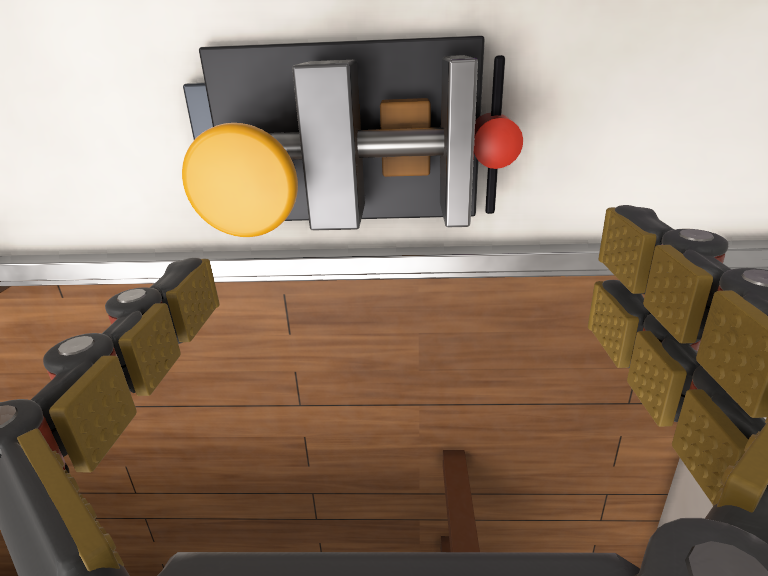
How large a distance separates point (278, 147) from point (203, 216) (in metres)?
0.057

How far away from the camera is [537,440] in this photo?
1559mm

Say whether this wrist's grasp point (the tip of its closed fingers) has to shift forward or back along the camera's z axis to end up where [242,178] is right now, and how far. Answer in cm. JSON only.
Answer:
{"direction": "forward", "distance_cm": 8.5}

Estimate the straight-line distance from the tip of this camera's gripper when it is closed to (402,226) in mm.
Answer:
186

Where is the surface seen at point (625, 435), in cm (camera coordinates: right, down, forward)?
(75.7, 46.2, 153.7)

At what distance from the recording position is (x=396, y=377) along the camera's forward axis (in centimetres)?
146.6

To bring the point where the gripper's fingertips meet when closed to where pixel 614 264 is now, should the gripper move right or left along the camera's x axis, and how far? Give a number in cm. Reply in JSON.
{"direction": "right", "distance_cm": 6.5}

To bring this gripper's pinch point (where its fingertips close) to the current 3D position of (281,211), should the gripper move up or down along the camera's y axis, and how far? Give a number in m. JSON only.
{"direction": "up", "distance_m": 0.037}

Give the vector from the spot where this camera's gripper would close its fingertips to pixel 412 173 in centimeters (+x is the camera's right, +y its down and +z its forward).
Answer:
(1.2, -6.7, 13.6)

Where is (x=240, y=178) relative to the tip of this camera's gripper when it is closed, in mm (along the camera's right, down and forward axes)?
(-80, -52, 85)

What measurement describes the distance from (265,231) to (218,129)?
2.21 inches

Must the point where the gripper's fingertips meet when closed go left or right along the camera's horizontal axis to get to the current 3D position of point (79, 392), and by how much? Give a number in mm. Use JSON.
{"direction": "left", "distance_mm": 71}

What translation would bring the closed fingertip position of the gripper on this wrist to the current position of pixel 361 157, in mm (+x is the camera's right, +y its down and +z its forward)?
(-19, -73, 122)

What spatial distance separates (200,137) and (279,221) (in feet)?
0.185

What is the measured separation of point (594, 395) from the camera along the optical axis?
57.93 inches

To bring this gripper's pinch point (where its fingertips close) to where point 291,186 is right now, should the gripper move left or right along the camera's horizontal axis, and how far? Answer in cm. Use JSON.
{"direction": "left", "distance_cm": 5.4}

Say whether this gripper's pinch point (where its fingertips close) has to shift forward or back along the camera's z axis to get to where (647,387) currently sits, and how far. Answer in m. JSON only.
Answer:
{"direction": "back", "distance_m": 0.035}

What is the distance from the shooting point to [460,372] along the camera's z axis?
4.757 ft

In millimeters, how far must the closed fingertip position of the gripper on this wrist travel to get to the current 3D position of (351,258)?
179

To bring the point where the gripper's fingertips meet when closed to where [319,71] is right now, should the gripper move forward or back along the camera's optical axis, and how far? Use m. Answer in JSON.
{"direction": "forward", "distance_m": 0.082}
